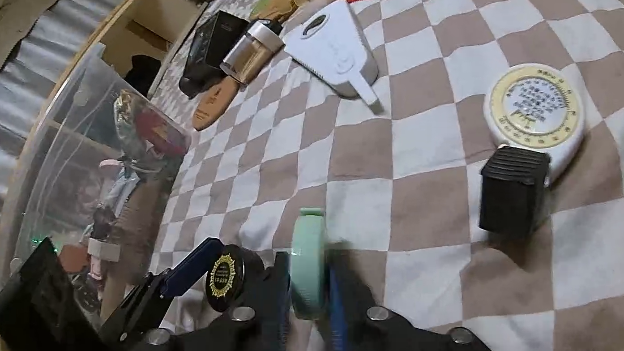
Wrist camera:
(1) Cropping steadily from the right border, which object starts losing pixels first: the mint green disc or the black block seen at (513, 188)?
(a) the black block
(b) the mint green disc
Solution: a
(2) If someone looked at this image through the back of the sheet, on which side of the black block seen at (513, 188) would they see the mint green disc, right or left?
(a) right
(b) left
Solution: a
